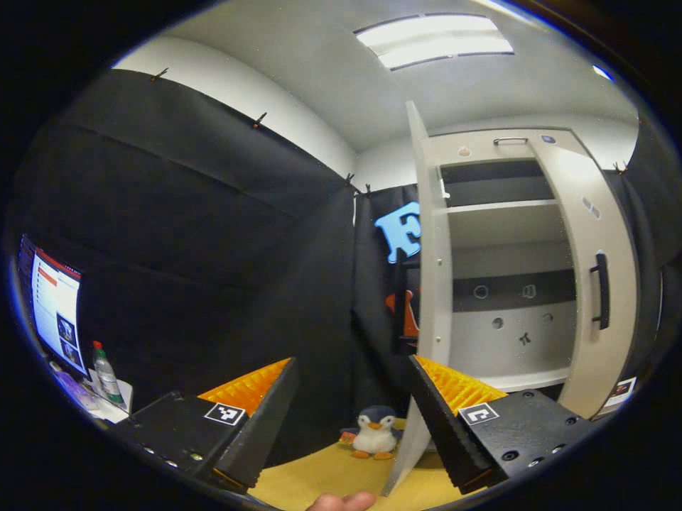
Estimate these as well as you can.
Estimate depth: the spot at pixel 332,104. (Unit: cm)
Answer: 144.0
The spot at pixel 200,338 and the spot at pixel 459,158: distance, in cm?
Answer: 95.3
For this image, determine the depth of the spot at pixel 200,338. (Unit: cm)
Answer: 57.2
